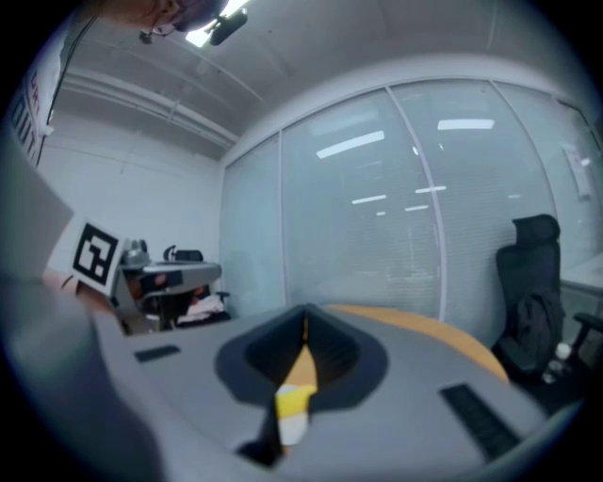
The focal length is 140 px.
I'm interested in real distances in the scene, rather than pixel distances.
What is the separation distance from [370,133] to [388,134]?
0.128 metres

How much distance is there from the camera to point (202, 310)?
1176 millimetres

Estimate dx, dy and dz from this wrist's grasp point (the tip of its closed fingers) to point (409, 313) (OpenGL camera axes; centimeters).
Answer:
(54.2, -33.5, -46.9)

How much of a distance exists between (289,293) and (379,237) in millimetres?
776

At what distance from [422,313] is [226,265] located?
6.233ft

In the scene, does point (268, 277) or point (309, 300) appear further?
point (268, 277)

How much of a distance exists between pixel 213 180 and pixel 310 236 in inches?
75.24

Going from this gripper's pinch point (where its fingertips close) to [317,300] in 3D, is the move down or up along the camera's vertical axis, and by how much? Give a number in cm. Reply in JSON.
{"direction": "down", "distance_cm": 39.6}

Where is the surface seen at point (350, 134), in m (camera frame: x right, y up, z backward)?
(0.346, 0.789, -0.909)

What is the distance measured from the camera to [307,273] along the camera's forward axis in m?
1.019

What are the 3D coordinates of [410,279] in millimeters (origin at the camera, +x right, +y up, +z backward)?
(601, -234, -680)

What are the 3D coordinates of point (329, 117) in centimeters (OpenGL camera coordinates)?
(21.7, 105.4, -100.8)

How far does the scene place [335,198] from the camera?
0.945m

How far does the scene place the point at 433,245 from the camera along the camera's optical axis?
625 millimetres

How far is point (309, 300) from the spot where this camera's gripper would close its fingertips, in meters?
0.975

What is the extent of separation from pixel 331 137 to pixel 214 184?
1.838 m

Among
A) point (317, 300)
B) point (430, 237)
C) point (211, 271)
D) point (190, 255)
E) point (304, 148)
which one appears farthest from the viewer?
point (190, 255)

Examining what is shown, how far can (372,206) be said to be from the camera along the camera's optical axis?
81.8cm

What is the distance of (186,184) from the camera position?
156.1 cm

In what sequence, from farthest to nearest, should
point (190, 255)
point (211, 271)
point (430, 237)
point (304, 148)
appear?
point (190, 255)
point (304, 148)
point (430, 237)
point (211, 271)

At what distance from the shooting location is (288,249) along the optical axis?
1.118 meters

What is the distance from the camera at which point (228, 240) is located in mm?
1595

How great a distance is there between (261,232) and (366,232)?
91.5 centimetres

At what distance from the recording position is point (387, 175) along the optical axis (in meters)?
0.773

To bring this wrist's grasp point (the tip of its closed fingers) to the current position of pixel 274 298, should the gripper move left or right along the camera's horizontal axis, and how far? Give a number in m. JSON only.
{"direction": "left", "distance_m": 0.252}

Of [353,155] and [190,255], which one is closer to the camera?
[353,155]

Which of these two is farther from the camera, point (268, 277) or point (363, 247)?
point (268, 277)
